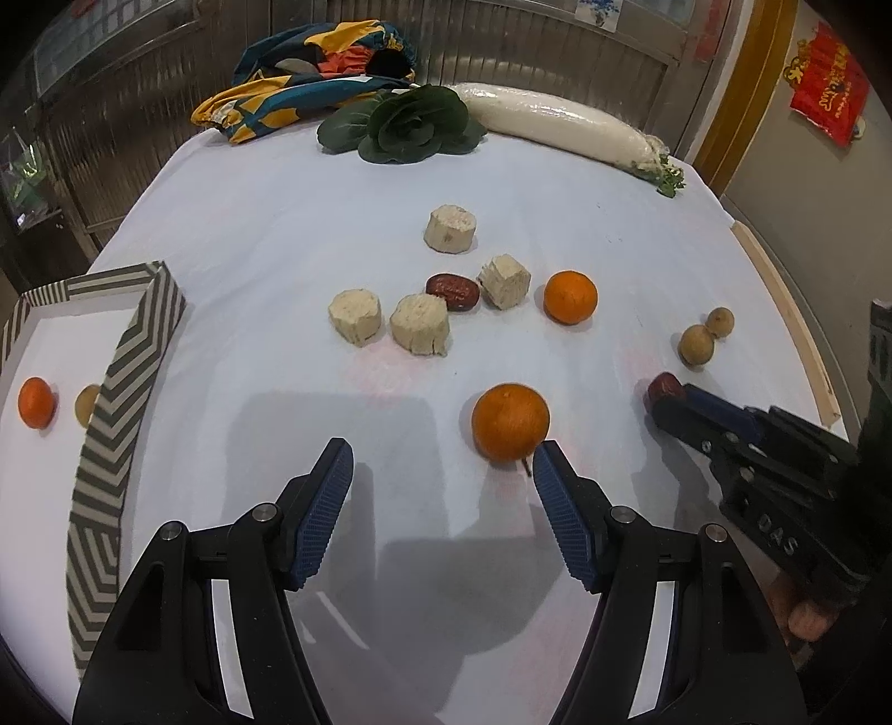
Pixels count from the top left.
Q1. Estimate where the long white radish is relative to the camera in 3D, returning x, y, z in mm with axes x right, y down, z forward.
A1. [125, -292, 320]

